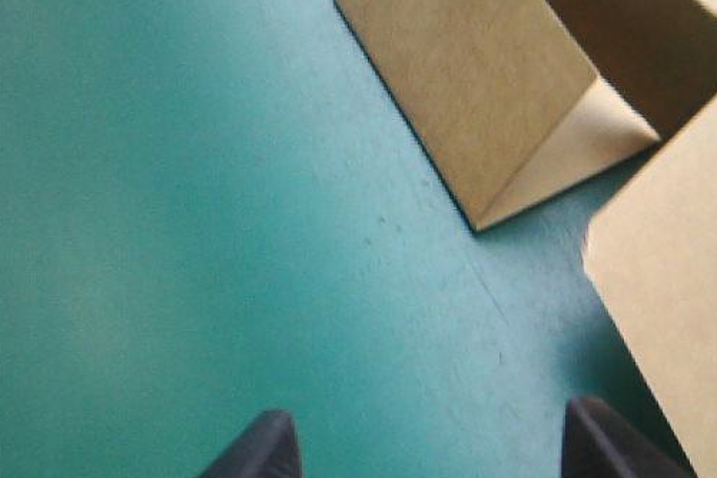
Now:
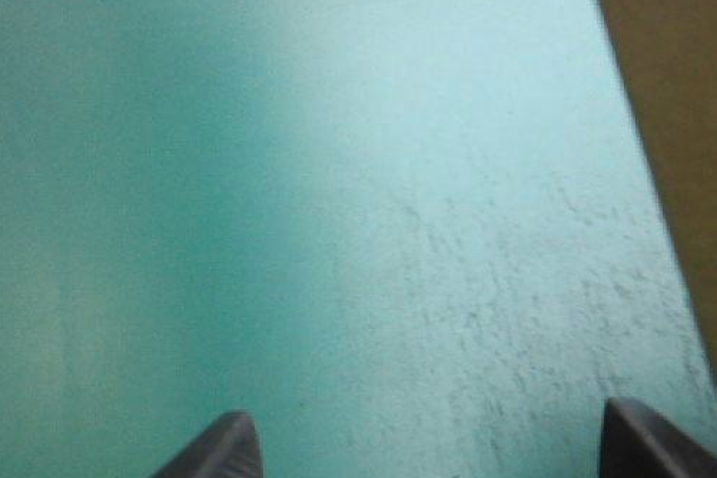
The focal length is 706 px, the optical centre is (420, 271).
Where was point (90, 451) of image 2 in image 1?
[66, 243]
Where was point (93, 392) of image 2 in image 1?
[54, 192]
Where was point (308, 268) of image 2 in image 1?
[237, 30]
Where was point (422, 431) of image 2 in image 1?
[386, 149]
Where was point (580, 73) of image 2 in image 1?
out of view
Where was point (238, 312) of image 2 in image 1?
[177, 88]
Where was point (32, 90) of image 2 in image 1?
out of view
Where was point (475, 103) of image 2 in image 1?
out of view
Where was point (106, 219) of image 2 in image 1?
[23, 35]
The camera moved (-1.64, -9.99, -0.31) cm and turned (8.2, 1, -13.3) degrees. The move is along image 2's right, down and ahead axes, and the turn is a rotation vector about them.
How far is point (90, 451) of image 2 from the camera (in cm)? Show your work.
Same point in image 1: (66, 243)
Lens distortion: small
With the camera's turn undone = (66, 243) rotated by (-8.2, -1, 13.3) degrees = (56, 261)
Disparity in y = 261 - 451 = -190 px
Pixels from centre = 261 - 271 = -10 px
Depth = (focal length · move down - pixels from centre · move ahead) / disparity = (706 · (-9.99) - (-10) · (-0.31)) / (-190) = (-7052.94 - 3.1) / (-190) = -7056.04 / (-190) = 37.1 cm
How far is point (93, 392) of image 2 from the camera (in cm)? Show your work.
Same point in image 1: (54, 192)
Lens distortion: small
With the camera's turn undone = (54, 192) rotated by (-8.2, -1, 13.3) degrees = (60, 209)
Disparity in y = 209 - 392 = -183 px
Pixels from centre = 209 - 271 = -62 px
Depth = (focal length · move down - pixels from centre · move ahead) / disparity = (706 · (-9.99) - (-62) · (-0.31)) / (-183) = (-7052.94 - 19.22) / (-183) = -7072.16 / (-183) = 38.6 cm
